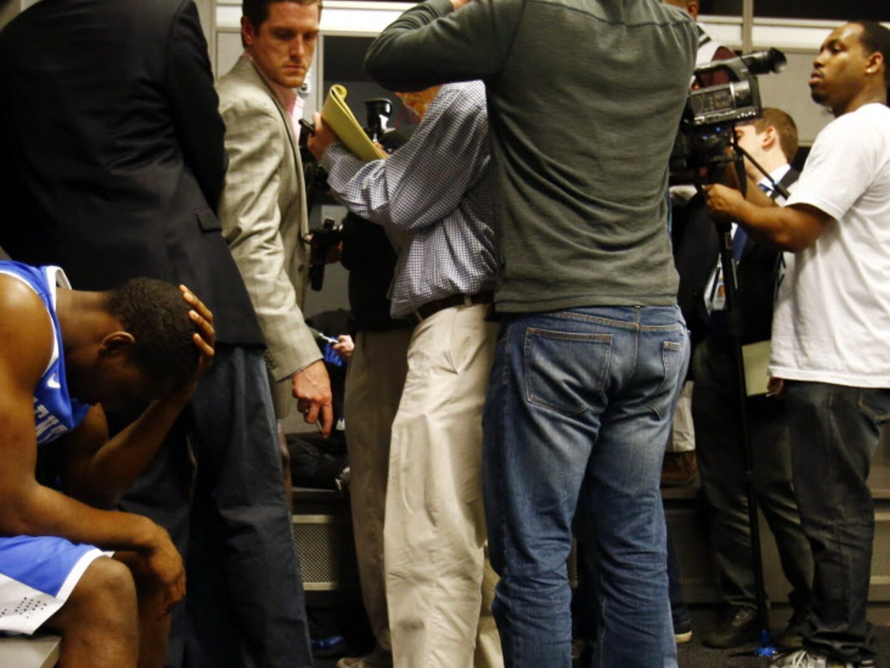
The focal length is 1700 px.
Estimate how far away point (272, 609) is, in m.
3.514
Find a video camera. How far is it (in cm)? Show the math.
Pixel: (718, 113)
Edge pixels: (675, 182), (767, 50)
Size in the image = √((767 − 675)² + (182 − 50)²) = 161 px
Real size ≈ 38.0 cm
Distance = focal length × real size ÷ size in the image = 1700 × 38.0 ÷ 161 = 401.2 cm
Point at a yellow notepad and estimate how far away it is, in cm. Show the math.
Pixel: (348, 126)
Edge pixels: (327, 91), (371, 158)
Size in the image = √((371 − 327)² + (158 − 91)²) = 80 px
Real size ≈ 17.7 cm
Distance = focal length × real size ÷ size in the image = 1700 × 17.7 ÷ 80 = 376.1 cm
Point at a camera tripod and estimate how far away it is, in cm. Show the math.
Pixel: (743, 397)
Edge pixels: (736, 138), (758, 655)
Size in the image = √((758 − 736)² + (655 − 138)²) = 517 px
Real size ≈ 130.3 cm
Distance = focal length × real size ÷ size in the image = 1700 × 130.3 ÷ 517 = 428.5 cm
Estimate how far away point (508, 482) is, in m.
3.272
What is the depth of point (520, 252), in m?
3.297
